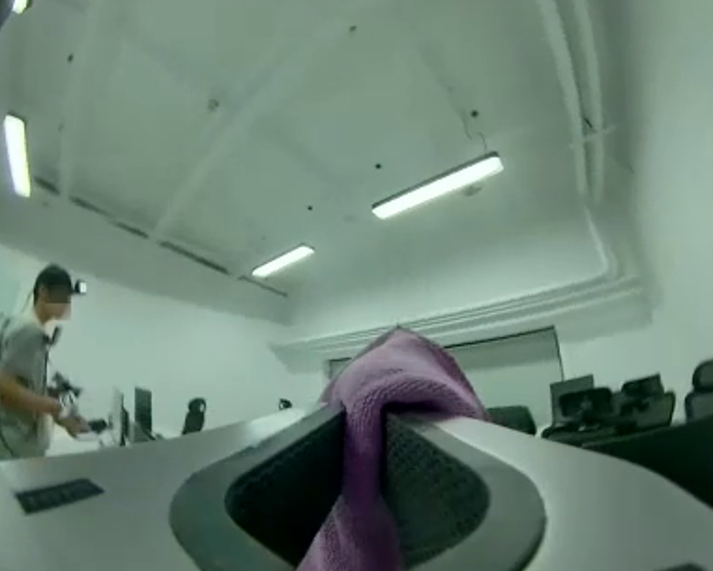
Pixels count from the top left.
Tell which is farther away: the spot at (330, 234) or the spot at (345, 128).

The spot at (330, 234), by depth.

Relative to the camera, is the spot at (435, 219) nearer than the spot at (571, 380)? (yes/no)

no

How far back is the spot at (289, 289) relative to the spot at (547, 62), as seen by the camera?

Approximately 4.25 metres.

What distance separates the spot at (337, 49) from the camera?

1.64 metres from the camera.

